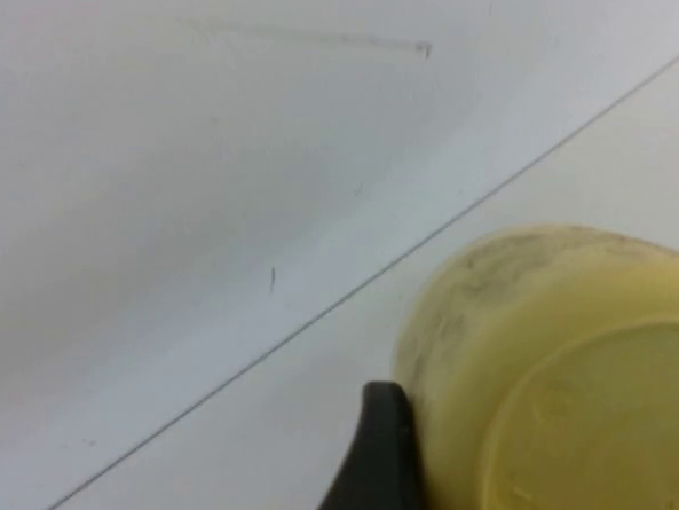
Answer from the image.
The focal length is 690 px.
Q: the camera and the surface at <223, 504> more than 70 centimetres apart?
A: no
